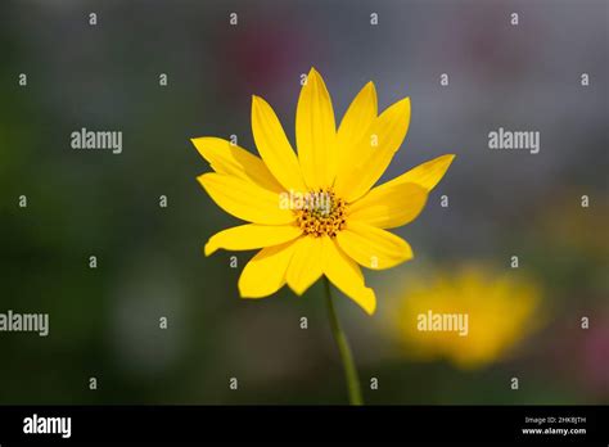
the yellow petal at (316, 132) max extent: 1.3 inches
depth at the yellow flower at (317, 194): 12.5 inches
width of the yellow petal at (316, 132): 0.4 inches
